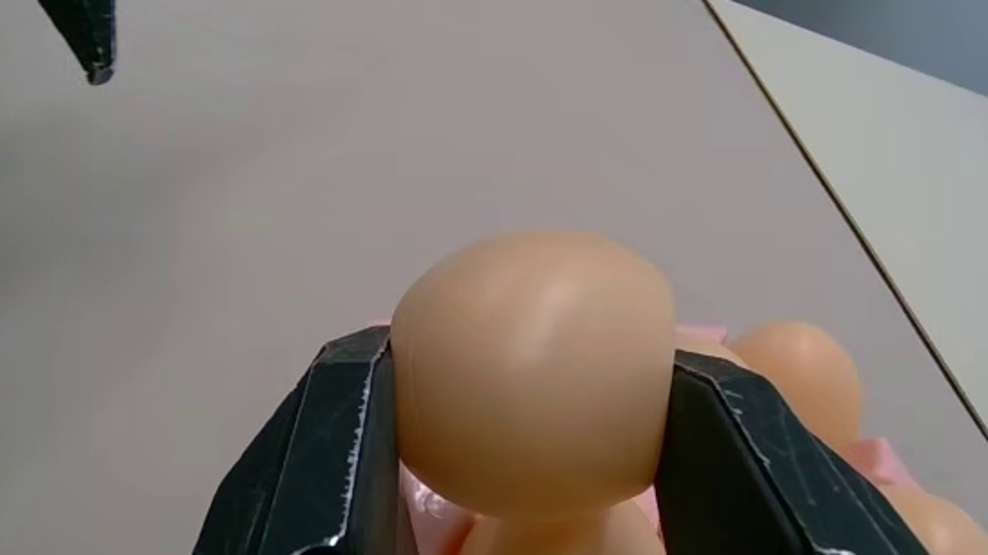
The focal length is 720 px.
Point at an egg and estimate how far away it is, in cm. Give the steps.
Pixel: (534, 341)
Edges: (533, 234), (533, 517)
Apparent span = 517 - 234 = 283 px
Real span ≈ 3.5 cm
Distance = focal length × real span / apparent span = 720 × 3.5 / 283 = 8.9 cm
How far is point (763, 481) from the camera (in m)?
0.07
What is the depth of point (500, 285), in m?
0.09
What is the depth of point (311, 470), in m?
0.07
